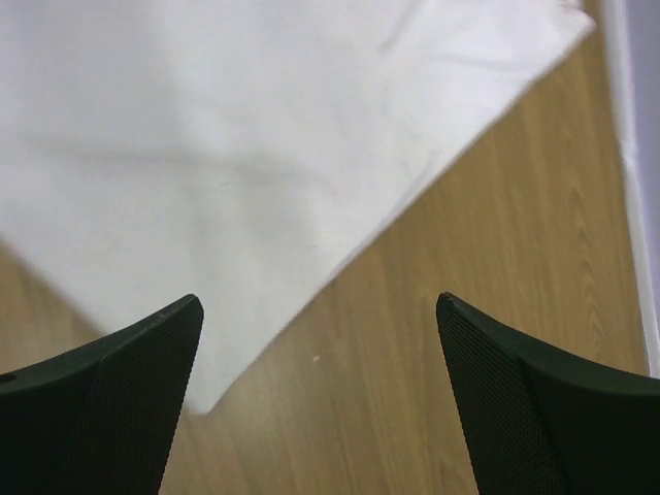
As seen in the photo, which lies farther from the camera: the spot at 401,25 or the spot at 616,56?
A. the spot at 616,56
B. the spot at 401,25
A. the spot at 616,56

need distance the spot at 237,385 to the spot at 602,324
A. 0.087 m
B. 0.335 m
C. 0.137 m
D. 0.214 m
B. 0.335 m

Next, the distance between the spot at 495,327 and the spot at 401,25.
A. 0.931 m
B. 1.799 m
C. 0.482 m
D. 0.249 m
D. 0.249 m

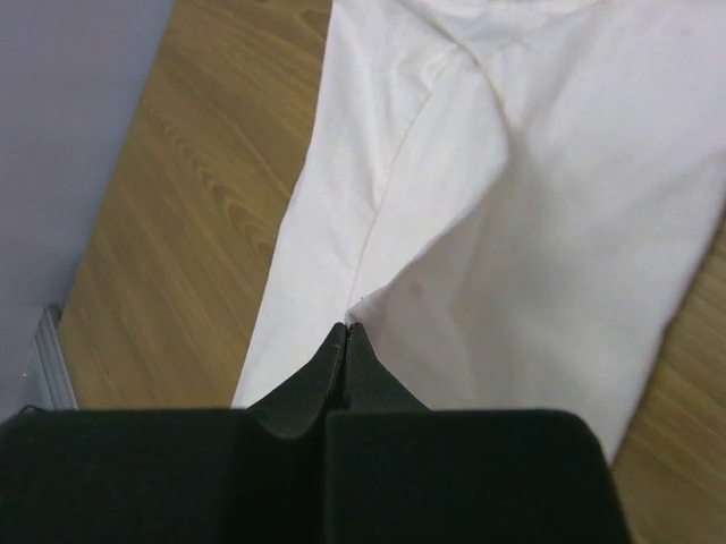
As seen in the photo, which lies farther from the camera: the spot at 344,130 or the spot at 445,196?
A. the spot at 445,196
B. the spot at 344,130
B. the spot at 344,130

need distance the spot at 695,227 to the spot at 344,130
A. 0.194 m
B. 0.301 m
A. 0.194 m

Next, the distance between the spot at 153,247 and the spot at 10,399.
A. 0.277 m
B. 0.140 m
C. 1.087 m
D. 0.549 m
D. 0.549 m

